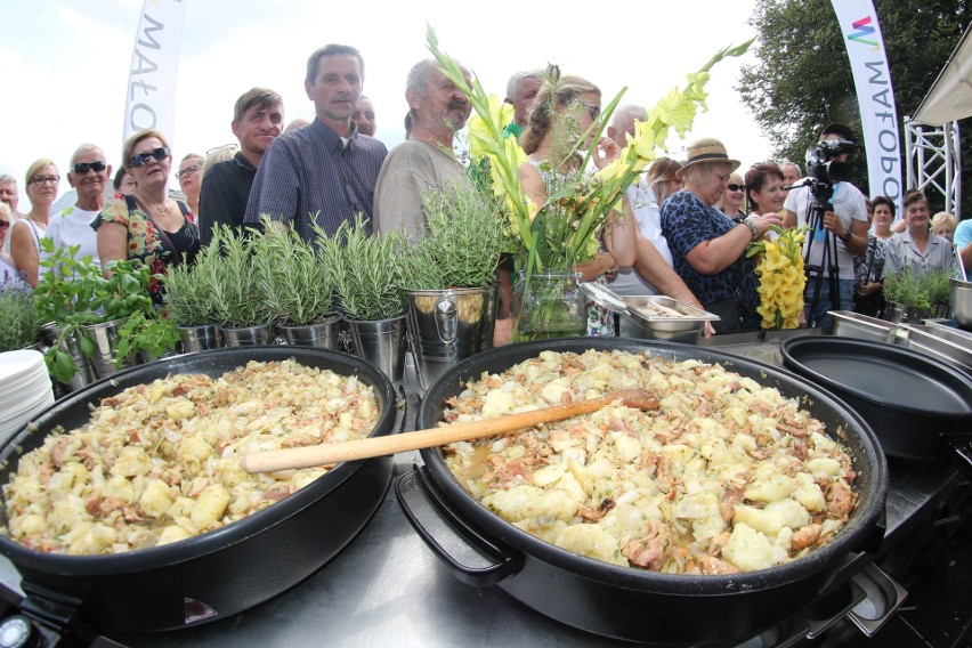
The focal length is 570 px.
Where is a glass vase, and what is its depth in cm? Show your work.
Position in the image: (549, 307)
Opposite edges: (513, 312), (586, 301)
Size in pixels = √((586 - 513)² + (312 - 301)²) = 74 px
Real size ≈ 16.8 cm
Depth = focal length × real size / size in pixels = 570 × 16.8 / 74 = 129.4 cm
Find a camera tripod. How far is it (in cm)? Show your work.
Position in the image: (827, 252)
Opposite edges: (816, 325), (820, 181)
Size in pixels = √((820 - 816)² + (325 - 181)²) = 144 px
Real size ≈ 76.5 cm
Depth = focal length × real size / size in pixels = 570 × 76.5 / 144 = 302.8 cm
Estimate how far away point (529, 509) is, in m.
0.80
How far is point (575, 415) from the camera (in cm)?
102.8
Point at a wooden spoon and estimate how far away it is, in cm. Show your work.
Position in the image: (435, 434)
Opposite edges: (243, 468), (654, 396)
Size in pixels = √((654 - 243)² + (468 - 396)²) = 417 px
Real size ≈ 59.1 cm
Depth = focal length × real size / size in pixels = 570 × 59.1 / 417 = 80.8 cm
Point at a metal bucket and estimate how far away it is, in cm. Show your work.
Position in the image: (448, 326)
Opposite edges: (415, 359), (495, 286)
Size in pixels = √((495 - 415)² + (359 - 286)²) = 108 px
Real size ≈ 22.8 cm
Depth = focal length × real size / size in pixels = 570 × 22.8 / 108 = 120.3 cm
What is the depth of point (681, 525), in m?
0.83
